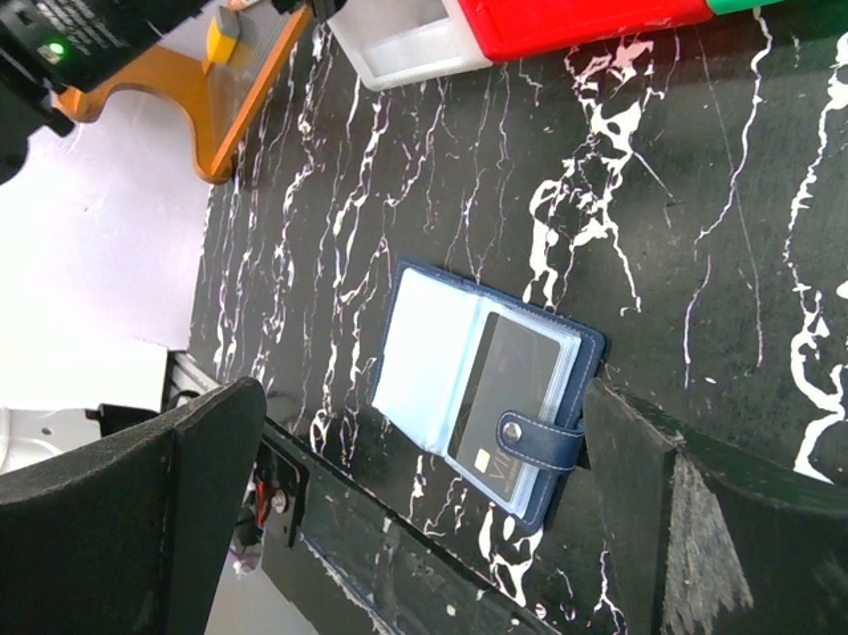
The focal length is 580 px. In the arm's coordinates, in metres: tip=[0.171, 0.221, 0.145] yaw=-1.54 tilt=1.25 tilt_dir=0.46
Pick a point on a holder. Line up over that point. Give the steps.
Holder: at (424, 358)
Spot straight below the gripper: (684, 398)
Gap right in the image ≈ -0.154 m
Gap up in the image ≈ 0.029 m
Image right, in the arm's axes = (cos(yaw), sin(yaw)) = (cos(-1.54), sin(-1.54)) = (0.031, -1.000)
Image up, in the arm's axes = (-sin(yaw), cos(yaw)) = (1.000, 0.031)
Move = gap right × image right + gap up × image up = -0.154 × (0.031, -1.000) + 0.029 × (1.000, 0.031) = (0.024, 0.155) m
Goal = tip + move = (0.171, 0.221) + (0.024, 0.155) = (0.195, 0.376) m
Distance to move = √(0.024² + 0.155²) = 0.157 m
Already lined up (within 0.02 m)? 0.157 ≥ 0.02, so no
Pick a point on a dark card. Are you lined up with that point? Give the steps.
Dark card: at (500, 386)
Spot straight below the gripper: (684, 398)
Gap right in the image ≈ -0.093 m
Gap up in the image ≈ 0.010 m
Image right, in the arm's axes = (cos(yaw), sin(yaw)) = (cos(-1.54), sin(-1.54)) = (0.031, -1.000)
Image up, in the arm's axes = (-sin(yaw), cos(yaw)) = (1.000, 0.031)
Move = gap right × image right + gap up × image up = -0.093 × (0.031, -1.000) + 0.010 × (1.000, 0.031) = (0.007, 0.093) m
Goal = tip + move = (0.171, 0.221) + (0.007, 0.093) = (0.178, 0.314) m
Distance to move = √(0.007² + 0.093²) = 0.093 m
Lined up (within 0.02 m)? 0.093 ≥ 0.02, so no
